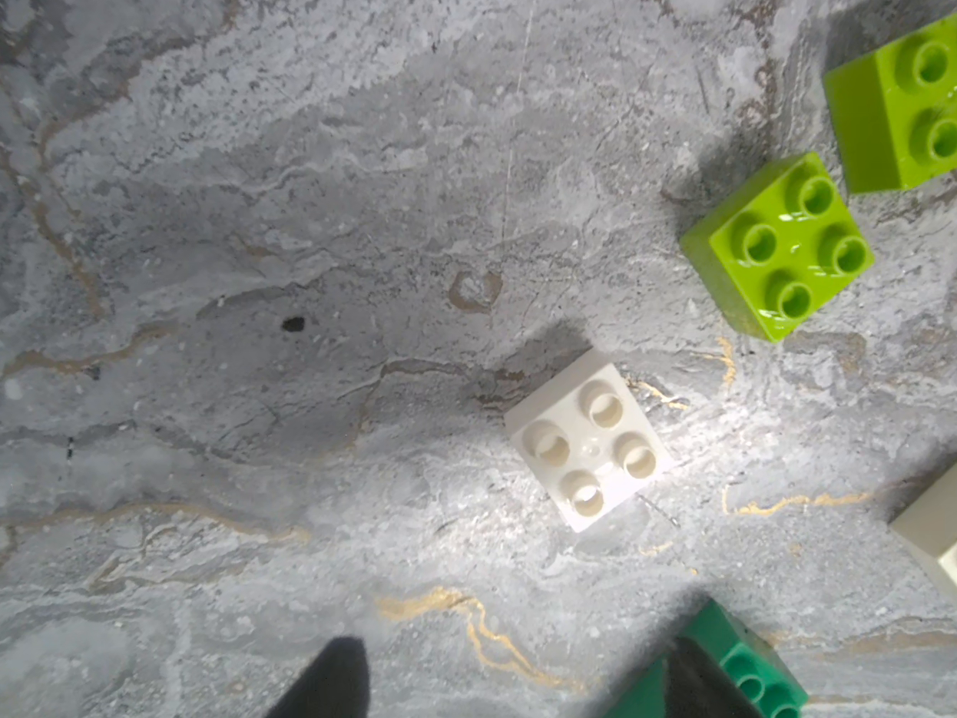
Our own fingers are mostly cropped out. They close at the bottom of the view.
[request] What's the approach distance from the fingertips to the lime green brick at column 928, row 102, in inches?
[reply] About 2.9 inches, forward only.
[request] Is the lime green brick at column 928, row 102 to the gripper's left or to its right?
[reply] Right, no doubt.
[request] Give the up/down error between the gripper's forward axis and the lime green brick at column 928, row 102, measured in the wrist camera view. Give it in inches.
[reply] Looks like 3.5 inches up.
